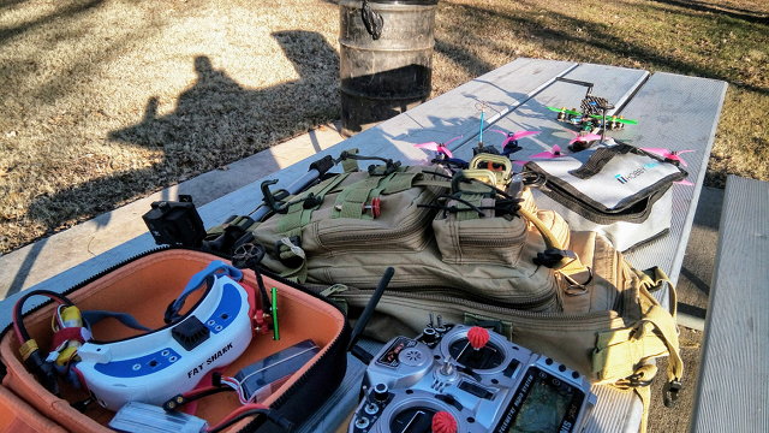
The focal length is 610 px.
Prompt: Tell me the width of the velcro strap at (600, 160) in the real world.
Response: Looks like 2.6 cm.

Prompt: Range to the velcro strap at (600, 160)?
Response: Somewhere near 95.5 cm.

